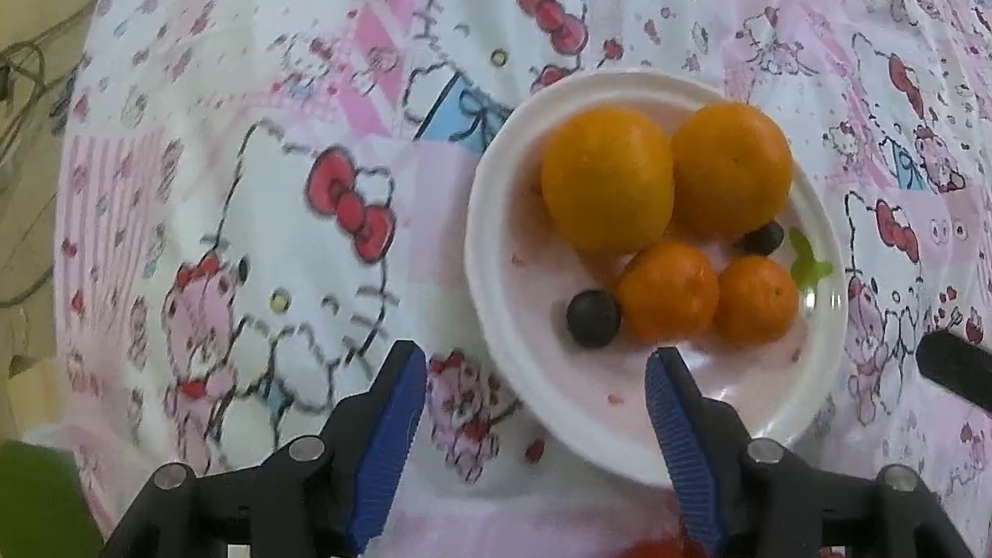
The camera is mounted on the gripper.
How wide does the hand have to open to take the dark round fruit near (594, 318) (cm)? About 2.2 centimetres.
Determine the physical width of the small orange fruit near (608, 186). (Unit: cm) That'd be about 5.3 centimetres.
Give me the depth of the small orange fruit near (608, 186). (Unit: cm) Maybe 18.0 centimetres.
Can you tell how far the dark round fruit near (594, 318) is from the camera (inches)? 7.6 inches from the camera.
